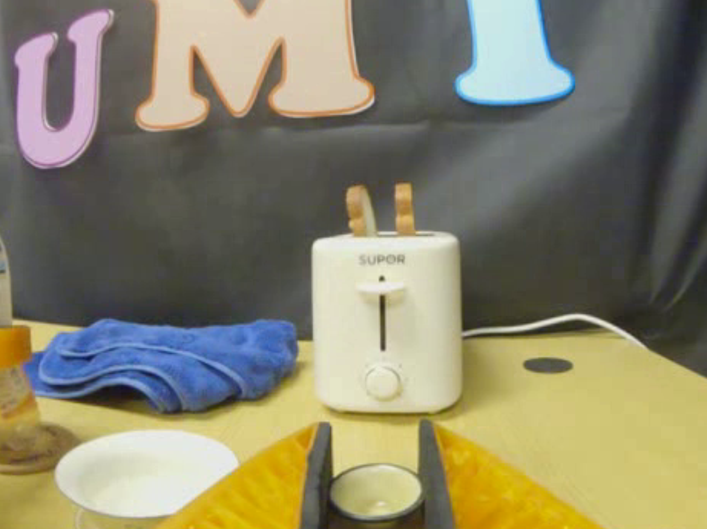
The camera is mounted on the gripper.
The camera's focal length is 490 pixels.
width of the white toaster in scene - 13.4 cm
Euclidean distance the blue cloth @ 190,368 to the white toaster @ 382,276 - 21.4 cm
